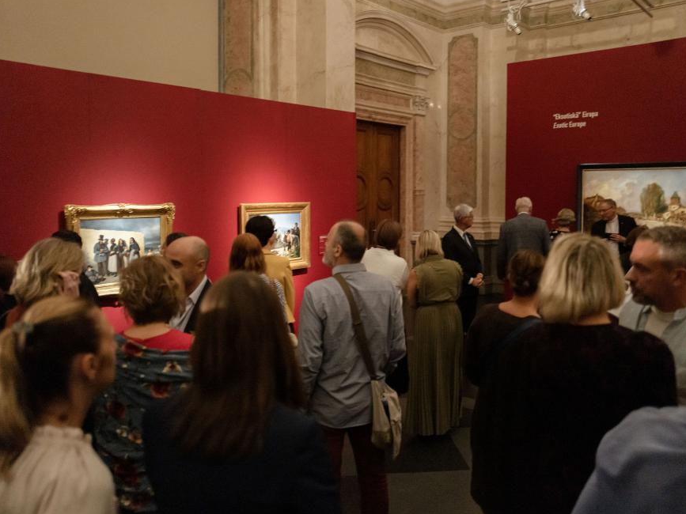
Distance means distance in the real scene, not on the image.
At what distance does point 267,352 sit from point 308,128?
612cm

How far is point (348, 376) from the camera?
3321mm

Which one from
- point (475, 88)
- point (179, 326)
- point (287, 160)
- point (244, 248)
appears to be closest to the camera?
point (179, 326)

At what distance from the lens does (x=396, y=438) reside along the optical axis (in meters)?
3.37

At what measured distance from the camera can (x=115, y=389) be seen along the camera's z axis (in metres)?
2.28

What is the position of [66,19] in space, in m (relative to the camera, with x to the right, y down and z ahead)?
(-3.17, -2.73, 7.08)

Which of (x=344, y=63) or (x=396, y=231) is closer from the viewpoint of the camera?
(x=396, y=231)

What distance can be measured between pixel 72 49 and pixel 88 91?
2458mm

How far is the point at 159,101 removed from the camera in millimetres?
5723

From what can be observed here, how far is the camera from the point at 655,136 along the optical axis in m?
9.31

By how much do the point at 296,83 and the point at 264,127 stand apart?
2.13 meters

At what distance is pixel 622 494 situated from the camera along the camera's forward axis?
1438 mm

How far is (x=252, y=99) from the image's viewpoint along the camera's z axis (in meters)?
6.73

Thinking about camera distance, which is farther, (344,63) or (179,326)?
(344,63)

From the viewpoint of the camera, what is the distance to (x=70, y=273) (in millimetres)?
2757

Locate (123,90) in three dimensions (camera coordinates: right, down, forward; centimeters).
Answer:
(-193, -146, 542)

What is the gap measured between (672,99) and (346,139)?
16.6 ft

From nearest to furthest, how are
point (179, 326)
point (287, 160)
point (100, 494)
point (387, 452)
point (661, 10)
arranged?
1. point (100, 494)
2. point (179, 326)
3. point (387, 452)
4. point (287, 160)
5. point (661, 10)

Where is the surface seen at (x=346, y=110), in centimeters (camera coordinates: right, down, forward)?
(4, -203, 851)

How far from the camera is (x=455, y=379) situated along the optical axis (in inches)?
213

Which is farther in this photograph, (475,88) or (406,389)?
(475,88)

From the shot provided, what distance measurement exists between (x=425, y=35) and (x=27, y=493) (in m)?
12.1

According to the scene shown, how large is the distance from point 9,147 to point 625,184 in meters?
8.48
